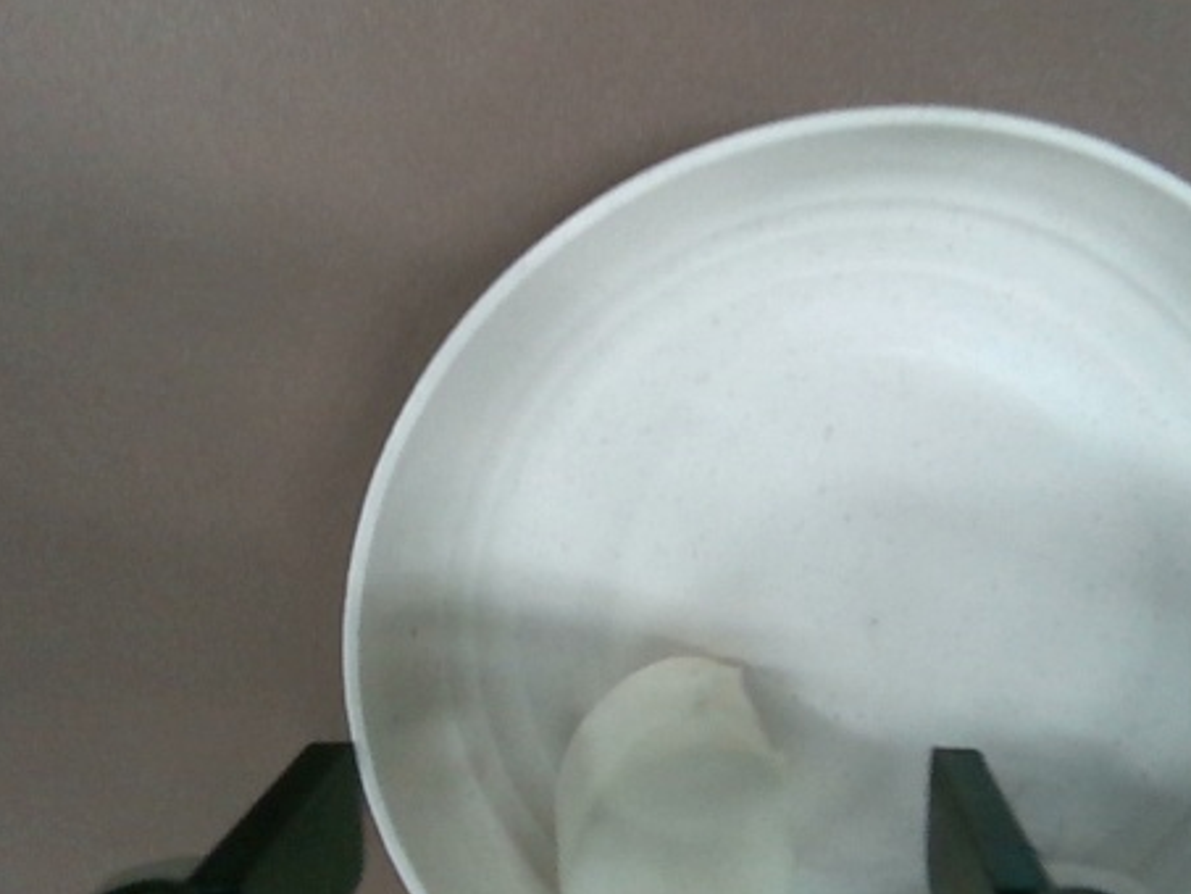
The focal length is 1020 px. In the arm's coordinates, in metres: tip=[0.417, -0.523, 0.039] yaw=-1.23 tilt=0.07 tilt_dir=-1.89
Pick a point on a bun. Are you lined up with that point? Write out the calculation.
Bun: pixel (677, 876)
Spot straight below the gripper: (644, 752)
Offset right in the image ≈ 0.005 m
Offset up in the image ≈ -0.018 m
Image right, in the arm's axes = (cos(yaw), sin(yaw)) = (cos(-1.23), sin(-1.23)) = (0.334, -0.942)
Image up, in the arm's axes = (-sin(yaw), cos(yaw)) = (0.942, 0.334)
Move = offset right × image right + offset up × image up = 0.005 × (0.334, -0.942) + (-0.018) × (0.942, 0.334) = (-0.015, -0.011) m
Target = tip + move = (0.417, -0.523) + (-0.015, -0.011) = (0.402, -0.534) m
Distance to move = √((-0.015)² + (-0.011)²) = 0.019 m
Lined up (within 0.02 m)? 0.019 < 0.02, so yes
